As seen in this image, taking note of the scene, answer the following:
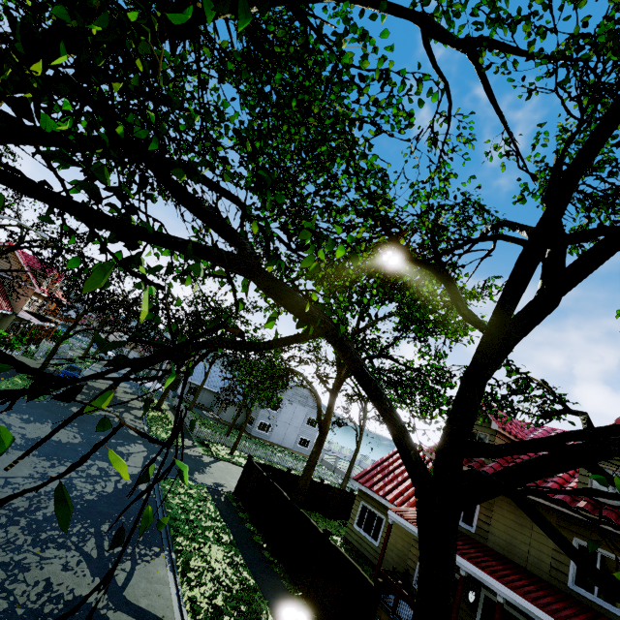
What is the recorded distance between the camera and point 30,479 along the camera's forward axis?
37.0ft

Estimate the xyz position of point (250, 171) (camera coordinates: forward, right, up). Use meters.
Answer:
(8.58, -1.65, 3.82)

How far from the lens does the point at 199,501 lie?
15234mm

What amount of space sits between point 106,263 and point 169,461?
873 inches

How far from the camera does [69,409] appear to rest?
69.5 ft

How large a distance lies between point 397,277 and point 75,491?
1690 cm

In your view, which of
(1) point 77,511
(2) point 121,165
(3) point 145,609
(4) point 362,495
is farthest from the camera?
(4) point 362,495

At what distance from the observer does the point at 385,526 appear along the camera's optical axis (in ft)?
52.9

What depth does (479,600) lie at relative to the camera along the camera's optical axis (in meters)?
11.0

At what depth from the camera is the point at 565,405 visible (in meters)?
6.56

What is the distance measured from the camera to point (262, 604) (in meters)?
9.65

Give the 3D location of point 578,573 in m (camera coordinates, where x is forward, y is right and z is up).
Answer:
(9.51, 8.25, -8.10)

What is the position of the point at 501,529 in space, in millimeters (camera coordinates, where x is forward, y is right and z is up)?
(11508, 7102, -8145)

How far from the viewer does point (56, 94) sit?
12.0 ft

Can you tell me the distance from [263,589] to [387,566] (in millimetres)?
7604

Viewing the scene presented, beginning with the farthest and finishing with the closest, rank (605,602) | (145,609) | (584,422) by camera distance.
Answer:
(605,602), (145,609), (584,422)

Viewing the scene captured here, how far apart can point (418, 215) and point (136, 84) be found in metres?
6.27

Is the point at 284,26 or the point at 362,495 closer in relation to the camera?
the point at 284,26

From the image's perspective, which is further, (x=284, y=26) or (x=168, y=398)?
(x=168, y=398)

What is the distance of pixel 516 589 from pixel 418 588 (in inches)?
287

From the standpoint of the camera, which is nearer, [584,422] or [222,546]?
[584,422]

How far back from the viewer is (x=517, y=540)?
36.0 feet

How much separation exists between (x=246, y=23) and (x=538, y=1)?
781 centimetres
